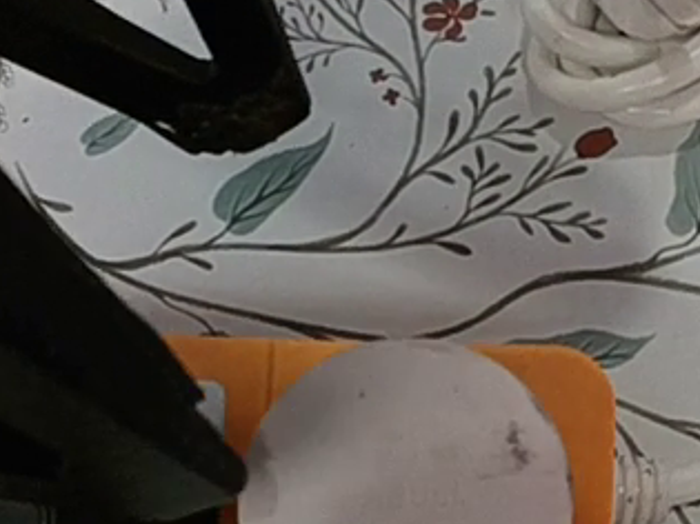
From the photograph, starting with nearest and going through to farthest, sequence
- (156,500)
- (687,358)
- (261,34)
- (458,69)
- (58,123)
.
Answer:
(156,500), (261,34), (687,358), (458,69), (58,123)

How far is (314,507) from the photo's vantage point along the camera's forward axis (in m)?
0.073

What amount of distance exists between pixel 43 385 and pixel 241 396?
77 millimetres

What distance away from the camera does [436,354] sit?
7.7 cm

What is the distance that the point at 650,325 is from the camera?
5.62 inches

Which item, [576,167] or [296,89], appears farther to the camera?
[576,167]

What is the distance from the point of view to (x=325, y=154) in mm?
168

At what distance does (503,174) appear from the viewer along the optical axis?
158mm

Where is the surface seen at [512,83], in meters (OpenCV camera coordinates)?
(0.036, -0.040, 0.163)

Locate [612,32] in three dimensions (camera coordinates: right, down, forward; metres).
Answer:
(0.052, -0.047, 0.141)

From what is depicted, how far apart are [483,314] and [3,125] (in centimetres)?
13.8

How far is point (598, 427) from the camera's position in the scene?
4.35 inches

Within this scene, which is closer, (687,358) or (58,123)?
(687,358)

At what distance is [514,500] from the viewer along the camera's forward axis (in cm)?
7.1

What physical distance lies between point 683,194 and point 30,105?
0.165m

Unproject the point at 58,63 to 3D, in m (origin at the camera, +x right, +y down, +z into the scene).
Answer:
(-0.044, -0.030, 0.106)

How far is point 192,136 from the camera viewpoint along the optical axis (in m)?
0.114

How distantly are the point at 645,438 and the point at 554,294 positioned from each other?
0.034 m

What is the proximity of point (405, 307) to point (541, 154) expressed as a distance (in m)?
0.044

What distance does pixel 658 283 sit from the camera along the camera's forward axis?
145 millimetres

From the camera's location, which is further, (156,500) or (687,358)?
(687,358)

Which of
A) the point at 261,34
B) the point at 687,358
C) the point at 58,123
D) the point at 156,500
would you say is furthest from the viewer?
the point at 58,123

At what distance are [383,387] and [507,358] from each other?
4.4 cm
